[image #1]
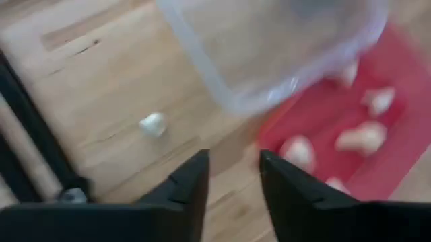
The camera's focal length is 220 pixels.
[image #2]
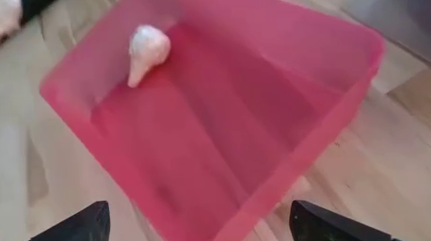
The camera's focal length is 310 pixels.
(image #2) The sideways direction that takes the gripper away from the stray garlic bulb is right.
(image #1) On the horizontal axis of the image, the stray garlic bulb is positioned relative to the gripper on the right.
